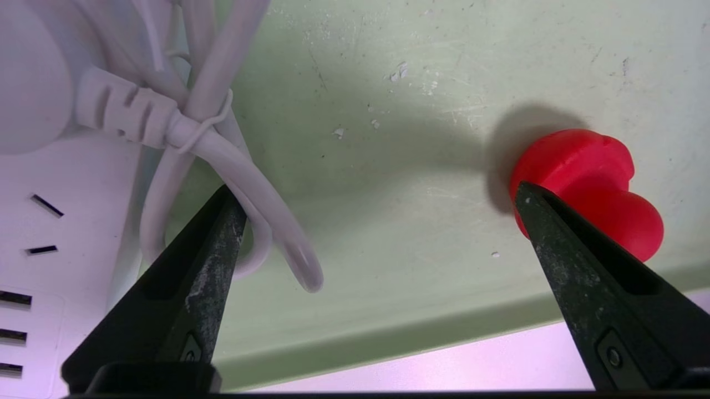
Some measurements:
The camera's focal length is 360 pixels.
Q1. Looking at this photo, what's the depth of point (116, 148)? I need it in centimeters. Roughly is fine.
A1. 8 centimeters, roughly.

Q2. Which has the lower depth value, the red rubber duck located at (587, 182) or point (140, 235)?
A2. Point (140, 235), by the look of it.

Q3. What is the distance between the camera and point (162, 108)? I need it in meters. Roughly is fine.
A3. Point (162, 108) sits about 0.07 meters away.

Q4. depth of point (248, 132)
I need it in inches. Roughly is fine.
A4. Around 5 inches.

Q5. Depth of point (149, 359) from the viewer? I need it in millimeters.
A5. It's roughly 62 millimeters from the lens.

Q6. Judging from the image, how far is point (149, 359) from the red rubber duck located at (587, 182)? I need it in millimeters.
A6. Around 135 millimeters, point to point.

